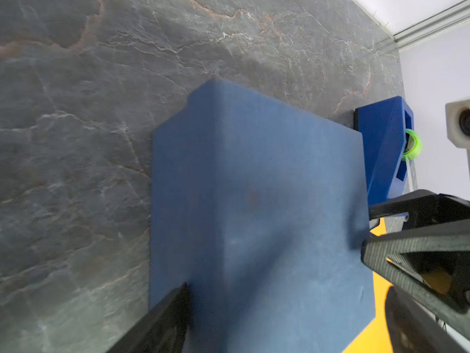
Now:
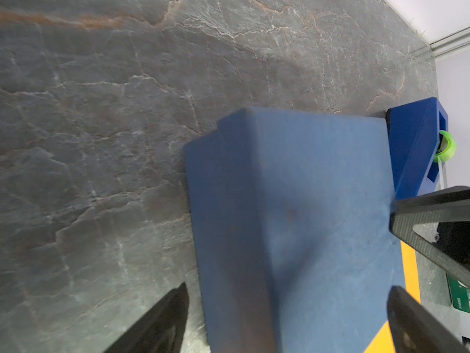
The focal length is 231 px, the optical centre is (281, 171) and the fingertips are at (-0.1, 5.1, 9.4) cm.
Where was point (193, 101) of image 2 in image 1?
[130, 134]
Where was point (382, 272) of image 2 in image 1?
[351, 286]
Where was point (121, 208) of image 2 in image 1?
[41, 282]
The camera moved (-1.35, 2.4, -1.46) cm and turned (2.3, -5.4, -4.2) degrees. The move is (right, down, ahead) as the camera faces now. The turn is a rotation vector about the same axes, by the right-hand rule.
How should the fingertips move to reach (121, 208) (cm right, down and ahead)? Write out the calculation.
Match in image 1: (41, 282)
Lens distortion: small
With the camera's turn undone = (41, 282) rotated by (-2.3, 5.4, 4.2) degrees = (72, 267)
Shift in y = 267 - 208 = 59 px
Pixels from centre = 267 - 171 = 96 px
Depth = (focal length * move down - pixels from centre * move ahead) / shift = (231 * 2.4 - 96 * (-1.46)) / 59 = (554.4 - (-140.16)) / 59 = 694.56 / 59 = 11.8 cm
Right of the camera = (x - centre x) * depth / focal length = (121 - 281) * 11.8 / 231 = -8.2 cm
Down from the camera = (y - centre y) * depth / focal length = (208 - 171) * 11.8 / 231 = 1.9 cm
From the fingertips = (right, down, depth) - fingertips = (-8.2, 1.9, 11.8) - (-0.1, 5.1, 9.4) = (-8.1, -3.2, 2.4) cm
Between the fingers? no
